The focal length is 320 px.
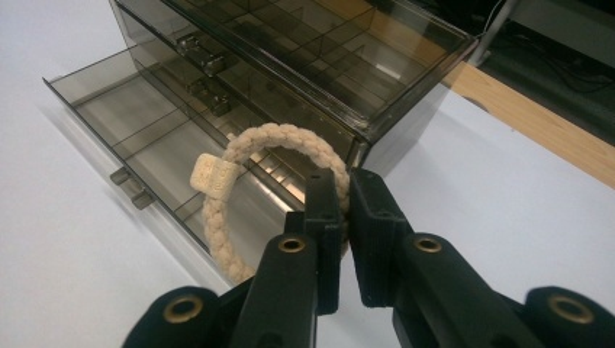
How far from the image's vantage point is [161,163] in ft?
0.783

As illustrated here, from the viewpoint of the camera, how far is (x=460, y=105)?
326 mm

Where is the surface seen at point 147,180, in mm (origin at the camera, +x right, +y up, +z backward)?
(-117, -5, -229)

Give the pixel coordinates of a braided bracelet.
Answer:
(240, 190)

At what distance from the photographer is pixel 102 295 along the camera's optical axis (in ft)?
0.603

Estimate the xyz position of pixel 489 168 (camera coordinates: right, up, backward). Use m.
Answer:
(0.163, 0.004, -0.281)

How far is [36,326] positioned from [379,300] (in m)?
0.196

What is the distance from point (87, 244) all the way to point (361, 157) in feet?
0.593

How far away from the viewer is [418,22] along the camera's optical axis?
0.213 meters

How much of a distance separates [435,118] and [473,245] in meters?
0.133

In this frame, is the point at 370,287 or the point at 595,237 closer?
the point at 370,287

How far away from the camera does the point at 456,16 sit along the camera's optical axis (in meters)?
1.698

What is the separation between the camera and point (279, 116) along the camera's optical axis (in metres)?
0.178

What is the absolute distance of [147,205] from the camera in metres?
0.203

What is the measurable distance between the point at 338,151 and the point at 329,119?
18mm

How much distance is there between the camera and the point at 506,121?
13.83 inches

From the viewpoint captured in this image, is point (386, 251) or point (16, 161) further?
point (16, 161)

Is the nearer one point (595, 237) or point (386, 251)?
point (386, 251)
